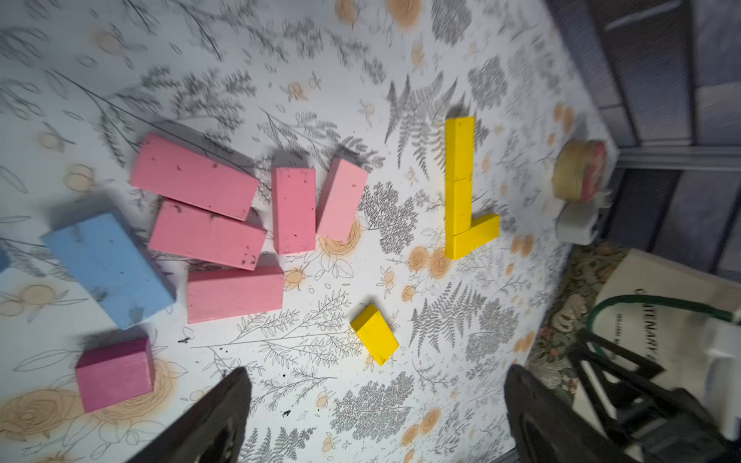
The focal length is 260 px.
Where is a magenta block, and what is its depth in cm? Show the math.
Position in the image: (173, 172)
Opposite edges: (187, 203), (203, 156)
Apparent size = √((203 − 187)² + (203 − 156)²) = 50 px
True size ≈ 2.8 cm
Distance = focal length × true size / apparent size = 260 × 2.8 / 50 = 14.6 cm
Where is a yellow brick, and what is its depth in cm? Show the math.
Position in the image: (371, 328)
Opposite edges: (363, 343), (388, 326)
Apparent size = √((388 − 363)² + (343 − 326)²) = 30 px
True size ≈ 3.0 cm
Distance = focal length × true size / apparent size = 260 × 3.0 / 30 = 26.0 cm
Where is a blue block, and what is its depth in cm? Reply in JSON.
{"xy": [96, 246], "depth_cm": 13.6}
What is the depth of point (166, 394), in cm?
18.3
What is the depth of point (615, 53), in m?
0.401
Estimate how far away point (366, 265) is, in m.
0.258
